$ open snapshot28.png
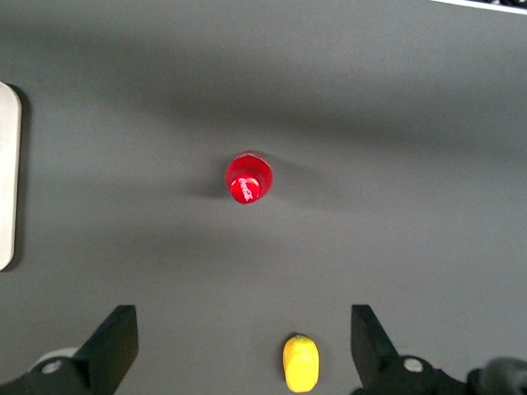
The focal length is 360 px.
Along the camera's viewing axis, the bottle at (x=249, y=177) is 321 millimeters out.
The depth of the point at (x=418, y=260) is 523 millimeters.
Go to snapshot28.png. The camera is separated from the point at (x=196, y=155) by 492 millimeters.
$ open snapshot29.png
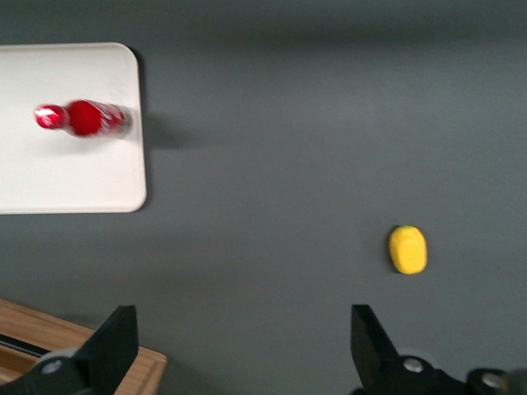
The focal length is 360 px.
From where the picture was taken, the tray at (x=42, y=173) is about 591 millimeters away.
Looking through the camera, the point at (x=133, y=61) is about 556 millimeters away.
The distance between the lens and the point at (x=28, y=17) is 549 millimeters.
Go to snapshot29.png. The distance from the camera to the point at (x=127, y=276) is 623 millimeters.
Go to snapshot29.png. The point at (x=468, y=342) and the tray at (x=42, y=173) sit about 781 millimeters from each other.
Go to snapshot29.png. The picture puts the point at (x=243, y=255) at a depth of 614 millimeters.
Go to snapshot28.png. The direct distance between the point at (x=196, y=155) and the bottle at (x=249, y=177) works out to 192 millimeters.
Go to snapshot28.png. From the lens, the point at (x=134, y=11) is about 459 millimeters away.
